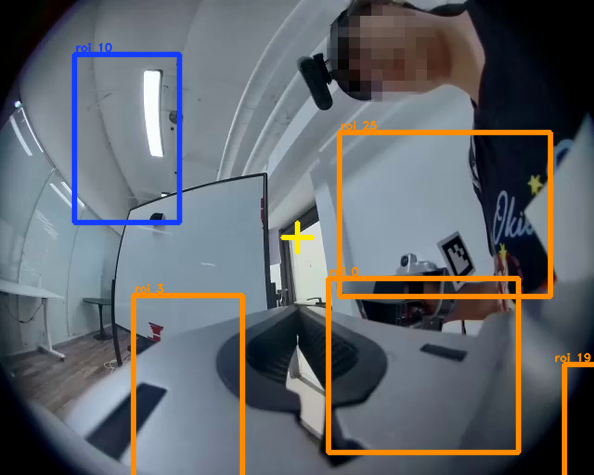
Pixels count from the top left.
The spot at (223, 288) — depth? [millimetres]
543
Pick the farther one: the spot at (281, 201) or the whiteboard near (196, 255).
spot at (281, 201)
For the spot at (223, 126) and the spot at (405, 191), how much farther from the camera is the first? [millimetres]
1110
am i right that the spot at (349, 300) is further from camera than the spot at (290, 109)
no
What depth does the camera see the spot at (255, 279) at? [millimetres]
551
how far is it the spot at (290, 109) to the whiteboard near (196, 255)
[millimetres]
926
